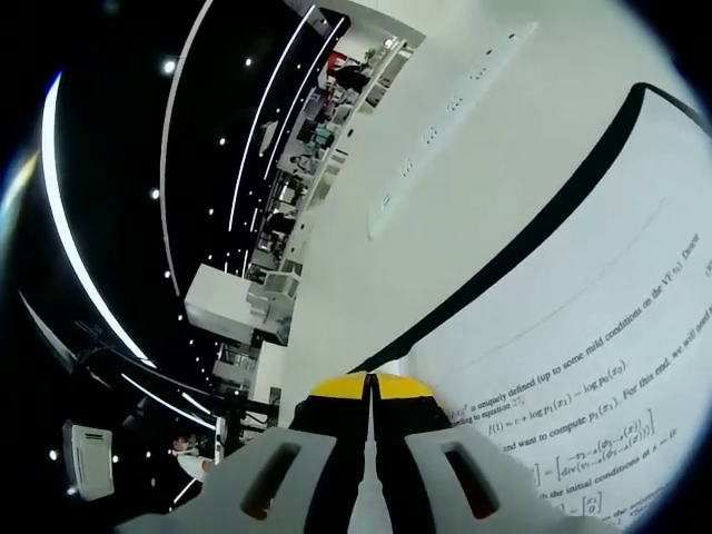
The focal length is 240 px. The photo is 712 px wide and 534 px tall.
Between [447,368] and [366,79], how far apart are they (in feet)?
14.503

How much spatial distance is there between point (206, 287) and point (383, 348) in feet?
15.216

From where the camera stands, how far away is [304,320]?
46.2 centimetres

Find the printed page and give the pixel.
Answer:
[579, 368]

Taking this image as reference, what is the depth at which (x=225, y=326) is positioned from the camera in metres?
3.688

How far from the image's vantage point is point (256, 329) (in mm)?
3711

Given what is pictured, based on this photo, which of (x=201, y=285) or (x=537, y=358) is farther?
(x=201, y=285)

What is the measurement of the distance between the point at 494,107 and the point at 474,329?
0.151m

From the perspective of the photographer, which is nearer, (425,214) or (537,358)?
(537,358)

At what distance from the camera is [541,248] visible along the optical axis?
0.212ft

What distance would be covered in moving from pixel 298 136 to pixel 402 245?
19.173 ft

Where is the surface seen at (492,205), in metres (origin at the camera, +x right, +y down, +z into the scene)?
(0.066, -0.035, 0.106)

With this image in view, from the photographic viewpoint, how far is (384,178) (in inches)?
11.22

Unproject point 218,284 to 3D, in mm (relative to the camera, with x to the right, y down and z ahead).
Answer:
(-2785, 229, 3837)

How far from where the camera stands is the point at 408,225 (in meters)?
0.186

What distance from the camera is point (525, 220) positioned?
83mm

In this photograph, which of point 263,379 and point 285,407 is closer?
point 285,407

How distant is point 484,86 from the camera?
130 millimetres
